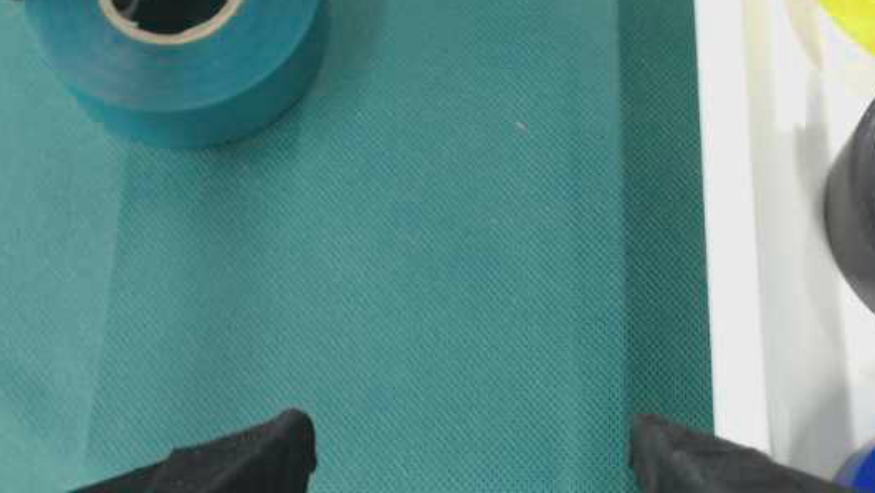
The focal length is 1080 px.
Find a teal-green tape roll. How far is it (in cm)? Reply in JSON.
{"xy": [205, 85], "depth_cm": 25.2}
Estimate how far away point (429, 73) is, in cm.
27.5
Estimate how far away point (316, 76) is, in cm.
27.3
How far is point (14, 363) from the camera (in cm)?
25.2
